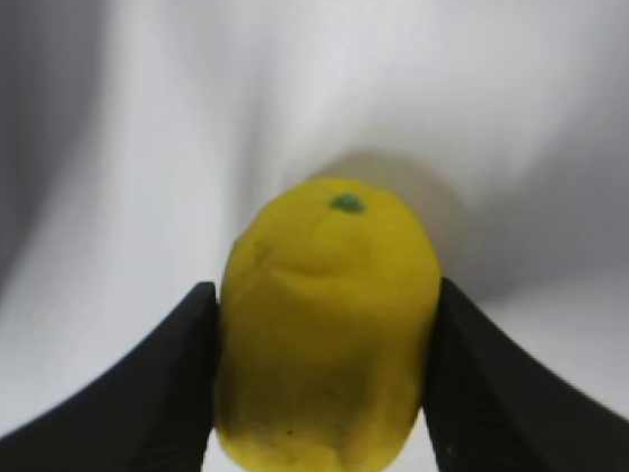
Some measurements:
straight-line distance the lemon at [325, 337] to the spot at [378, 61]: 5.7 cm
the lemon at [325, 337] camera range: 9.6 cm
estimated depth of the spot at [77, 36]: 14.0 cm
the spot at [342, 112] distance to camera: 12.0 cm
camera-to-spot at [378, 61] distance: 11.3 cm
